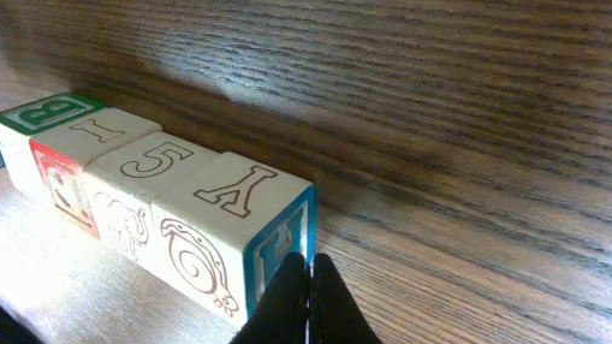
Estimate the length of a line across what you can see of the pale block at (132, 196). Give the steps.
Physical span ≈ 3.8 cm
Edges: (108, 244), (166, 133)
Span in pixels = √((166 - 108)² + (244 - 133)²) = 125 px
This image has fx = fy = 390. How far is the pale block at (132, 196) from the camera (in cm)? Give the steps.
Distance from the camera = focal length · physical span / span in pixels = 390 · 3.8 / 125 = 11.9 cm
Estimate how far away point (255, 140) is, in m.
0.113
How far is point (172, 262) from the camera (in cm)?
10.3
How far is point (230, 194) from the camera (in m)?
0.100
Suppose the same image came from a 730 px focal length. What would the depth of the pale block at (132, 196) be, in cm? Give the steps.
Distance from the camera = focal length · physical span / span in pixels = 730 · 3.8 / 125 = 22.2 cm
